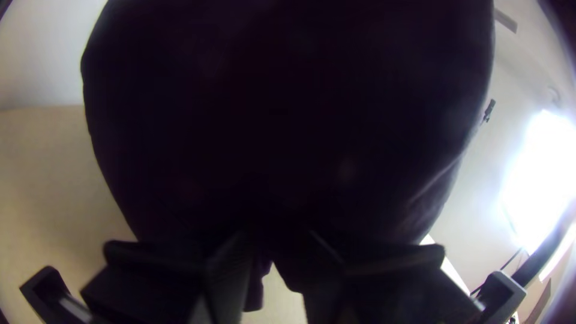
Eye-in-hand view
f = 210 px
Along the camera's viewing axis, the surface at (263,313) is 168 mm out.
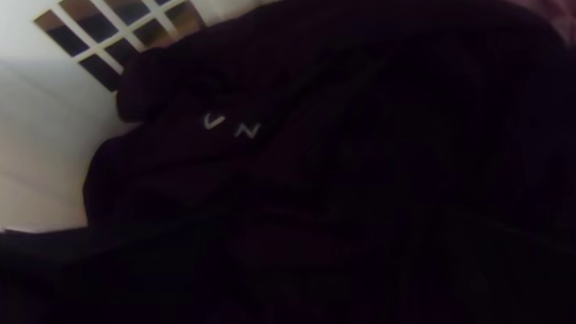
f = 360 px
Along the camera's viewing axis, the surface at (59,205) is 209 mm out.
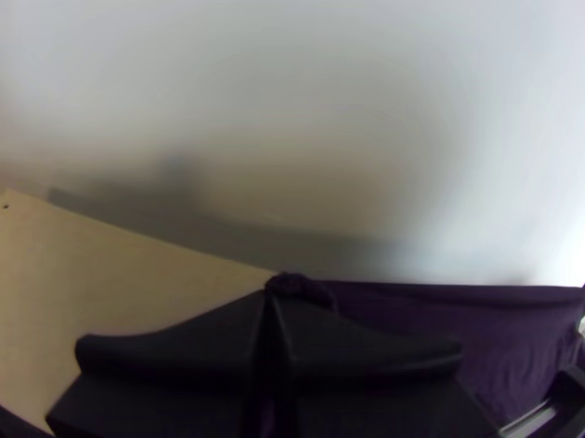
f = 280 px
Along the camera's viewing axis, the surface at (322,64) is 262 mm out.
